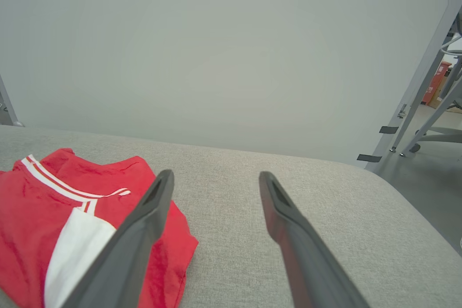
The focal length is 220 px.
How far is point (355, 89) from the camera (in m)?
0.54
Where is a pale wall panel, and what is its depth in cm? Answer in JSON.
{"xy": [209, 74], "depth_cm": 57.2}
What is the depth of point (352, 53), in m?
0.50
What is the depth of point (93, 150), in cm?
38.8
